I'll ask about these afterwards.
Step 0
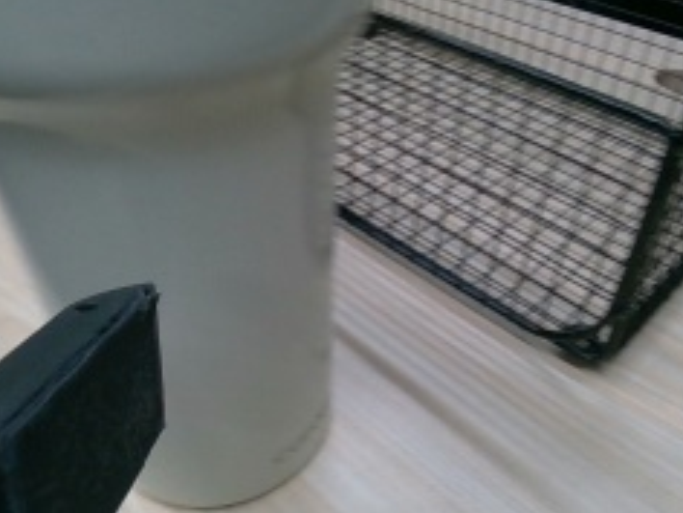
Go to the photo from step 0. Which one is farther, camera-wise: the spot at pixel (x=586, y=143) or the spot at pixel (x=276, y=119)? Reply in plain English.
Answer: I'd go with the spot at pixel (x=586, y=143).
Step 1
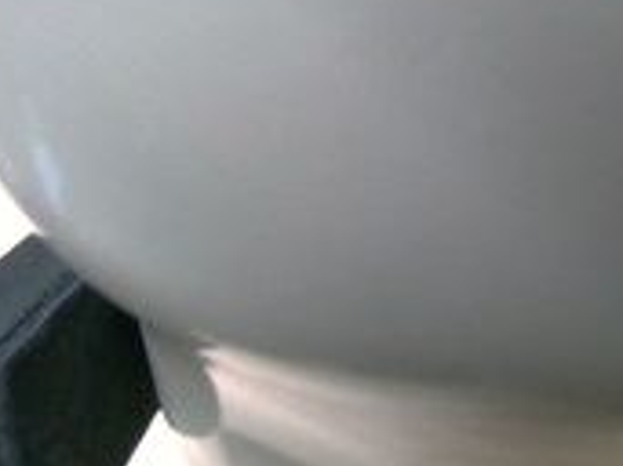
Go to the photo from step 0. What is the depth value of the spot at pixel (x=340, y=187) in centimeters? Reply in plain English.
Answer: Somewhere near 33.0 centimeters.
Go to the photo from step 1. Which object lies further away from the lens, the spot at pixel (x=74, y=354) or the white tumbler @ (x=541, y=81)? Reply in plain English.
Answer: The spot at pixel (x=74, y=354) lies farther out.
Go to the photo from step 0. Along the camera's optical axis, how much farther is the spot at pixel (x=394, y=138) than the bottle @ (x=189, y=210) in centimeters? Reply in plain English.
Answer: By about 24.3 centimeters.
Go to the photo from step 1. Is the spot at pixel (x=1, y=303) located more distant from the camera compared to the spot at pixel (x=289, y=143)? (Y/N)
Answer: Y
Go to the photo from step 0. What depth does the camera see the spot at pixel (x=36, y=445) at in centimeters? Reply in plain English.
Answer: 6.4 centimeters.
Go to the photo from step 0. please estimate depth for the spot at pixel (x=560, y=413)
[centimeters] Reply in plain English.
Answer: Maybe 22.2 centimeters.
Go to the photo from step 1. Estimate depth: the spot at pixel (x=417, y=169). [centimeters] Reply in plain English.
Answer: The depth is 4.8 centimeters.
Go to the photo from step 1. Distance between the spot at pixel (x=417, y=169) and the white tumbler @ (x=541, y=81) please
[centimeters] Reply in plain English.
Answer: Best guess: 0.9 centimeters.
